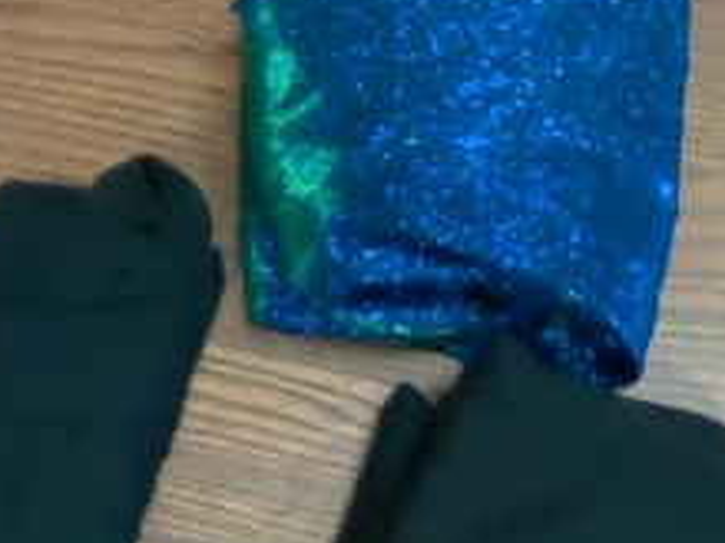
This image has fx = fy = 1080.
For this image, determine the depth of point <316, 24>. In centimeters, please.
38.8 cm.

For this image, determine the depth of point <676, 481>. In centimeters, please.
33.9 cm.

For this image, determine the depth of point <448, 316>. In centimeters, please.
37.8 cm.

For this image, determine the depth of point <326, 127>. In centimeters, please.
37.0 cm.

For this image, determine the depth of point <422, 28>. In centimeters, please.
37.9 cm.

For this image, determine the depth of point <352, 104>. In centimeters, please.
37.1 cm.

